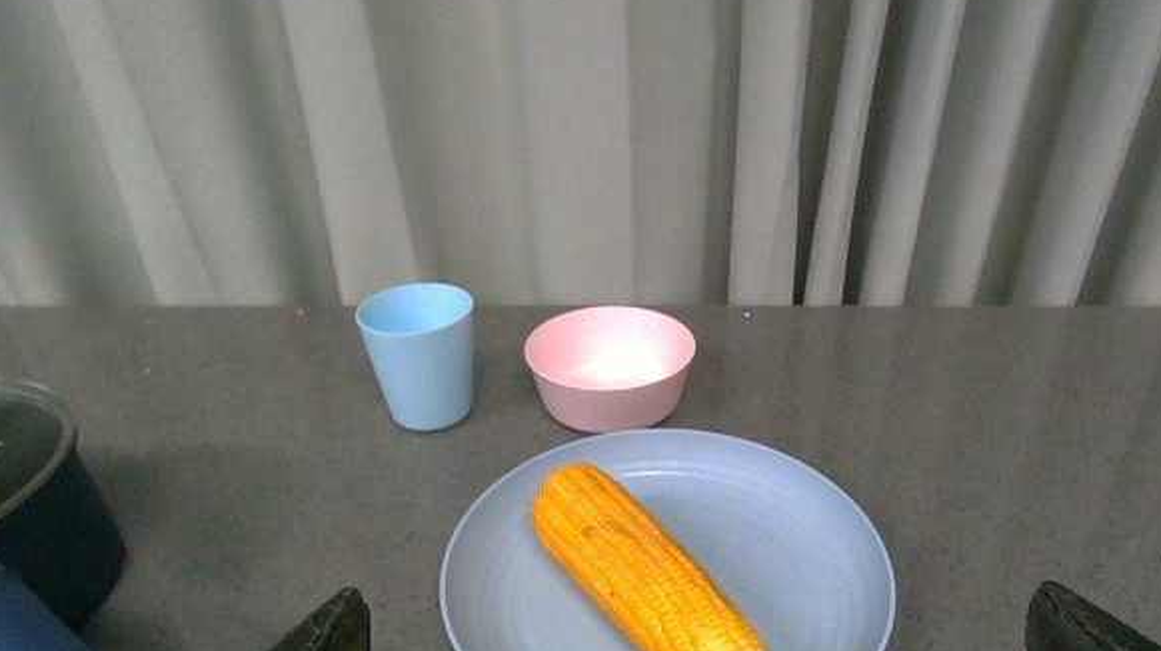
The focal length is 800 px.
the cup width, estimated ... 6.5 cm.
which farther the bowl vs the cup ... The bowl.
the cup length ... 10.2 cm.
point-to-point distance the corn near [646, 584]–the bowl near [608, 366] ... 26.5 cm.
